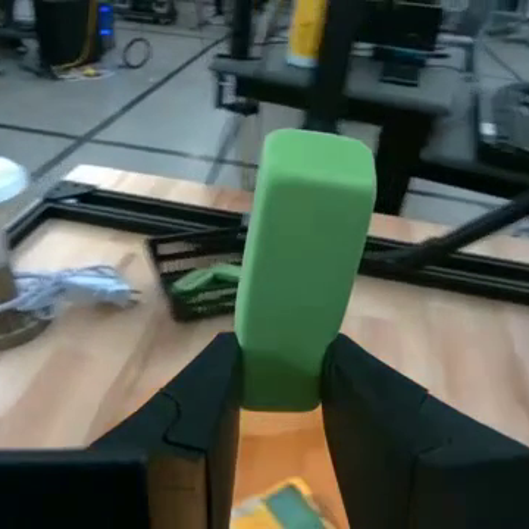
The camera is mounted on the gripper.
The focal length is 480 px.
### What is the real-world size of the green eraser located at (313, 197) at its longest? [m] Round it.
Approximately 0.06 metres

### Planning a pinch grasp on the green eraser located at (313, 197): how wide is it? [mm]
Approximately 22 millimetres

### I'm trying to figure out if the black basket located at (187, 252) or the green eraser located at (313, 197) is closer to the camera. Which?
The green eraser

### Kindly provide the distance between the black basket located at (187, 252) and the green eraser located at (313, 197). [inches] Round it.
Approximately 20 inches

